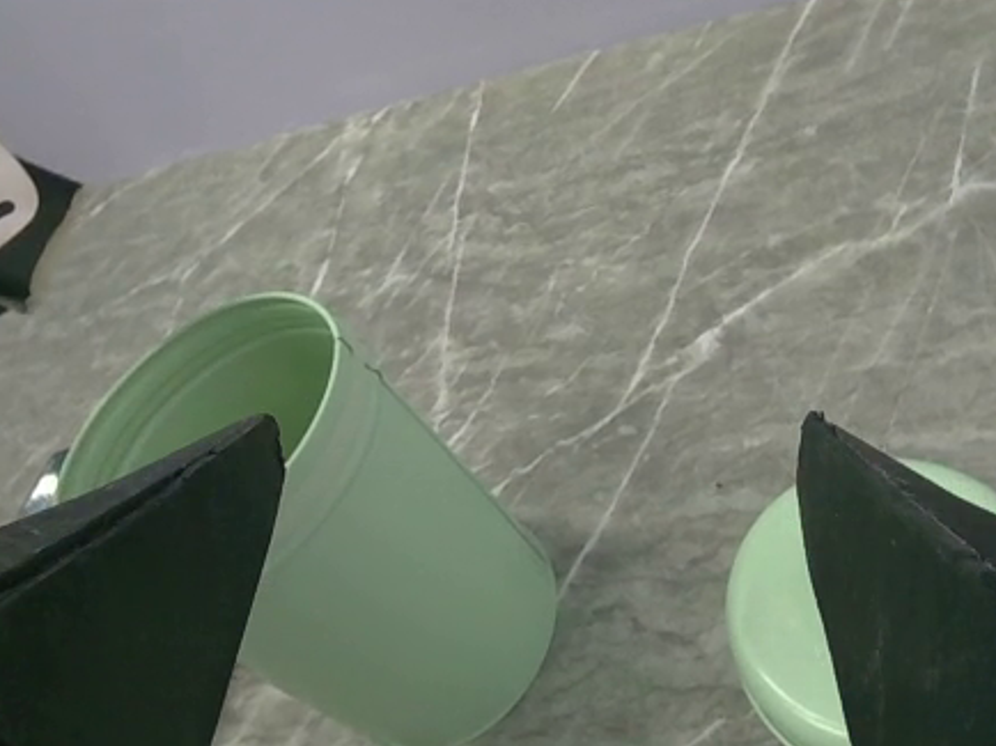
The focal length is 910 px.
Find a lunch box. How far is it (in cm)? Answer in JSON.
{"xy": [308, 517], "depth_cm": 25.4}
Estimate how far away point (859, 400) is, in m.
0.37
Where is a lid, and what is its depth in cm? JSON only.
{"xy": [781, 604], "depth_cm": 30.2}
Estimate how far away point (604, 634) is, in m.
0.35
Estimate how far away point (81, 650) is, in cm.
9.0
